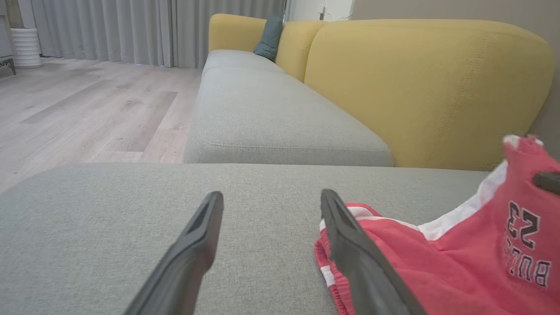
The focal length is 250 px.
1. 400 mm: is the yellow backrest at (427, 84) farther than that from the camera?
yes
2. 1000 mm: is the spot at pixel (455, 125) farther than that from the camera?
no
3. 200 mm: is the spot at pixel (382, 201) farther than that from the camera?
yes
